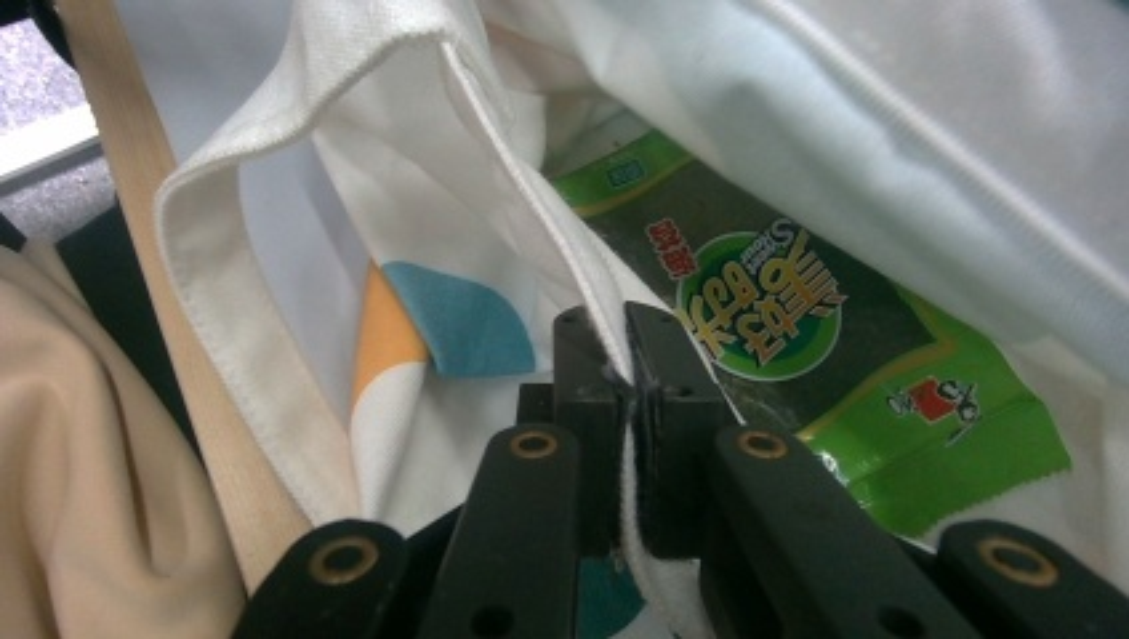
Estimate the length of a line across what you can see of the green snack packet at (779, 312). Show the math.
Physical size ≈ 15.6 cm
Edges: (588, 165), (1008, 488)
Apparent size = sqrt((1008 - 588)^2 + (488 - 165)^2) = 530 px
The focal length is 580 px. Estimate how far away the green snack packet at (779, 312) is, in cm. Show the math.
Depth = focal length * physical size / apparent size = 580 * 15.6 / 530 = 17.1 cm
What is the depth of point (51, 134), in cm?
103.7
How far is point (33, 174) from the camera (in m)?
1.009
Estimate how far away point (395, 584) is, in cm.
5.2
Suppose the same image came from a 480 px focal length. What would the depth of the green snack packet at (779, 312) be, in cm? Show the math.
Depth = focal length * physical size / apparent size = 480 * 15.6 / 530 = 14.1 cm
